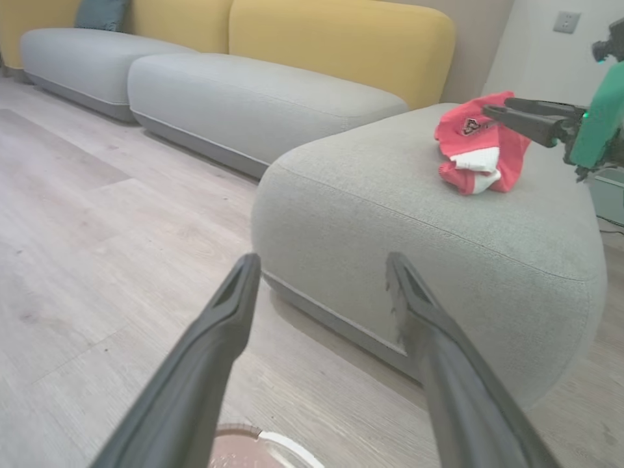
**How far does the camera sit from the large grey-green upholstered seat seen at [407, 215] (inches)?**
18.3 in.

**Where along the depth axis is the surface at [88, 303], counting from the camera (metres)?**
0.705 m.

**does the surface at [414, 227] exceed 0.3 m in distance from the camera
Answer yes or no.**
Yes.

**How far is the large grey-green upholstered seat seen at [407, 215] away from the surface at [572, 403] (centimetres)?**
55.4 cm.

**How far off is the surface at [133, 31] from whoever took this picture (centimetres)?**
220.7 cm.

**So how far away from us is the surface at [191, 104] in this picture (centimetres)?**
128.3 cm.

